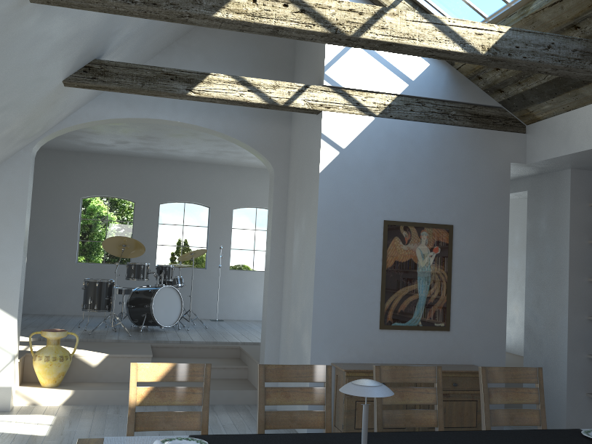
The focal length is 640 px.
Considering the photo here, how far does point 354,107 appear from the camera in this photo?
6.24m

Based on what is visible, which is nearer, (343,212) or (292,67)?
(343,212)

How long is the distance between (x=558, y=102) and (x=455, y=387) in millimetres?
2824

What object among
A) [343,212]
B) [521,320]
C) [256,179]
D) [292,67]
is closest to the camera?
[343,212]

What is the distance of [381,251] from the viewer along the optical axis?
245 inches

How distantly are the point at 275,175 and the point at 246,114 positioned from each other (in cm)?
76

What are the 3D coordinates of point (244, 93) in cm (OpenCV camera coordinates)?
(-48, -120, 598)

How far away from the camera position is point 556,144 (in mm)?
6194

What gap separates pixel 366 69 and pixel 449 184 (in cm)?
140

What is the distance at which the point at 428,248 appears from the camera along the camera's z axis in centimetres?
633

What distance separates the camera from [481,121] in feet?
21.6

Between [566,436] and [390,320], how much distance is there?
8.89ft

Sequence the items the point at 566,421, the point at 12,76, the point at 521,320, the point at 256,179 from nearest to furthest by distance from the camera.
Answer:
the point at 12,76 < the point at 566,421 < the point at 521,320 < the point at 256,179

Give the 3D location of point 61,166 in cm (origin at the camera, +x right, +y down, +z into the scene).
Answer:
(-423, -101, 1165)

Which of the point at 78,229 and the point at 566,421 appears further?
the point at 78,229

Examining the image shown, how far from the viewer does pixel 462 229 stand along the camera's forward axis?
6.44m

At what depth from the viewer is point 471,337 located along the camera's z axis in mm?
6402

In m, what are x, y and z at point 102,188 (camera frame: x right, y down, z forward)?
(-3.53, -0.61, 11.81)

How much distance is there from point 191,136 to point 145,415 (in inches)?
257

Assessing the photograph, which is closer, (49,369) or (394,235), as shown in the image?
(394,235)

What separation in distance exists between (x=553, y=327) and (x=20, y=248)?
5651 mm

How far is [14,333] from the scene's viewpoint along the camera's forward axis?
258 inches

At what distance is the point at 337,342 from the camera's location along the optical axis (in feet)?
19.9
